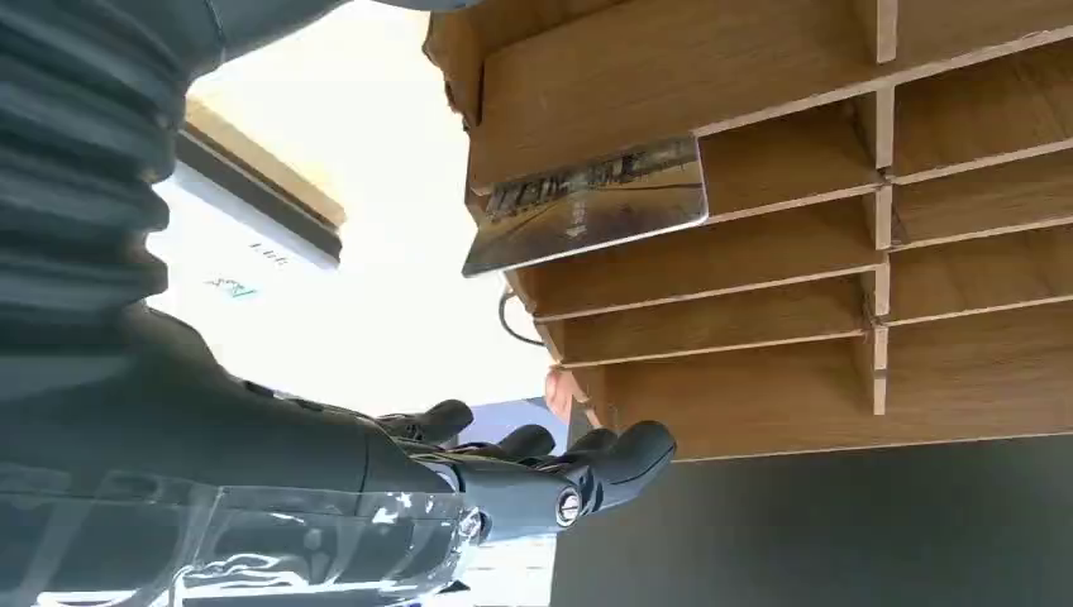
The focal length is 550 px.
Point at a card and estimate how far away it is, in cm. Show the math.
Pixel: (586, 206)
Endpoints: (478, 231), (701, 175)
Apparent size = √((701 - 478)² + (231 - 175)²) = 230 px
Physical size ≈ 5.5 cm
Distance from the camera = focal length × physical size / apparent size = 550 × 5.5 / 230 = 13.2 cm
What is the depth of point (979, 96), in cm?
13.4
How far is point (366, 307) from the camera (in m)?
0.431
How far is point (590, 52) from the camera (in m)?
0.154
